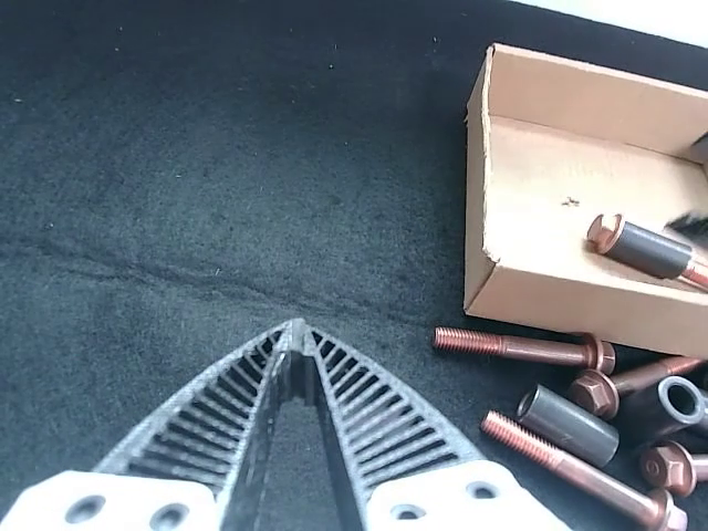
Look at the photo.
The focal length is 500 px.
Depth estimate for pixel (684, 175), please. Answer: 29.5 centimeters
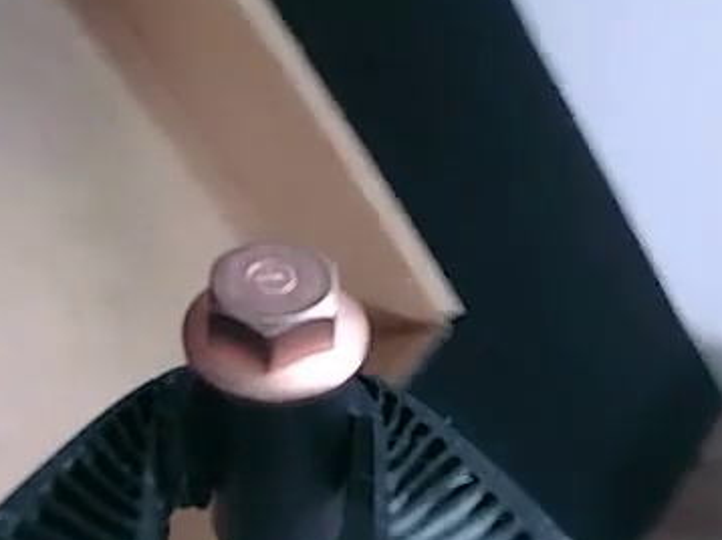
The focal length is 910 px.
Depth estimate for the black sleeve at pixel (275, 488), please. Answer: 11.8 centimeters
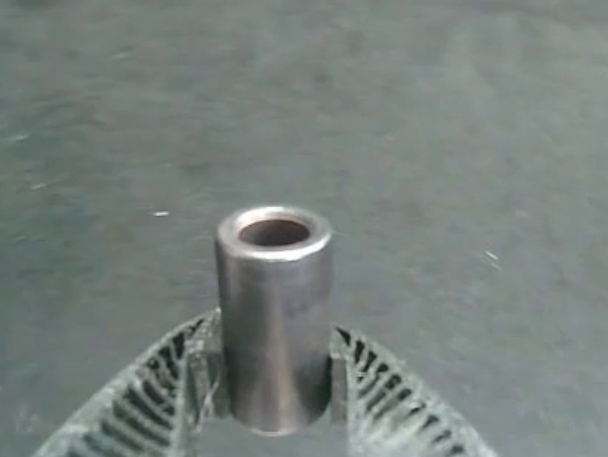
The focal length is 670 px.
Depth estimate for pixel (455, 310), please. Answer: 23.3 centimeters
